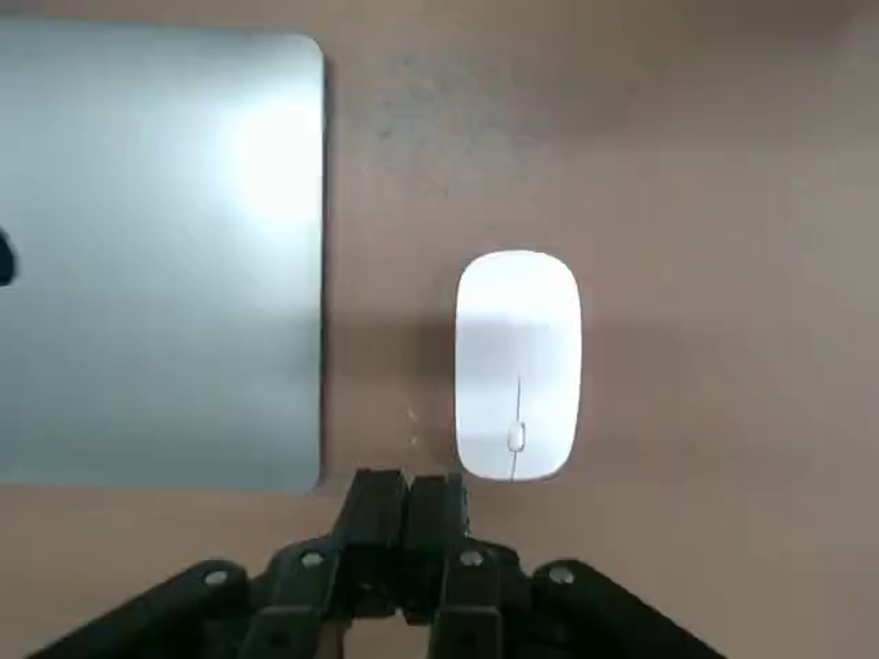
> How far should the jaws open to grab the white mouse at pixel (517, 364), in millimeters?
The white mouse at pixel (517, 364): about 60 millimeters.
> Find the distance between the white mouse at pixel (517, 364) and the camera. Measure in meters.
0.25 meters or so.
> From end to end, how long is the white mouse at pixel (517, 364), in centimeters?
Maybe 11 centimeters.
